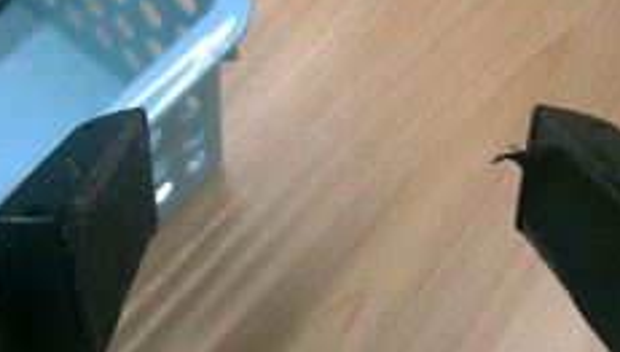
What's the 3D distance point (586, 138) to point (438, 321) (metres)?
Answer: 0.107 meters
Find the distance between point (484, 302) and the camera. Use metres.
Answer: 0.188 meters
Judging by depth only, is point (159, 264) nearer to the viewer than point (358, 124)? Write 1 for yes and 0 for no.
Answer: 1
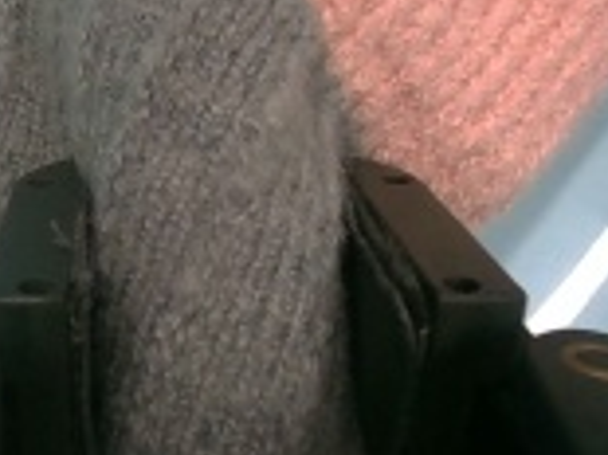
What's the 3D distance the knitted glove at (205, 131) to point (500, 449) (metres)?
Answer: 0.041 meters
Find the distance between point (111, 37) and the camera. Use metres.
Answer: 0.092 meters
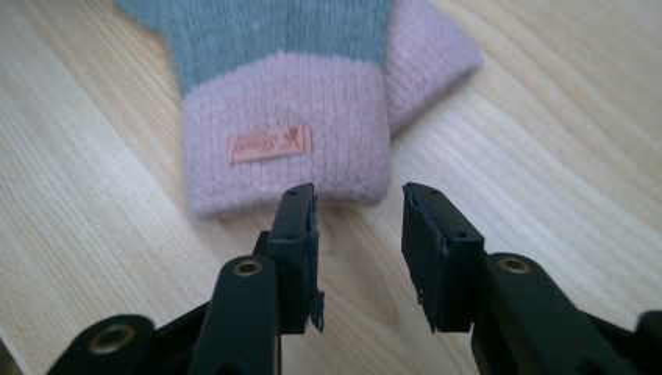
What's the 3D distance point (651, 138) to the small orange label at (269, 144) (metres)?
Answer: 0.170 meters
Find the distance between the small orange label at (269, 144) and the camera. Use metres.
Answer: 0.131 meters
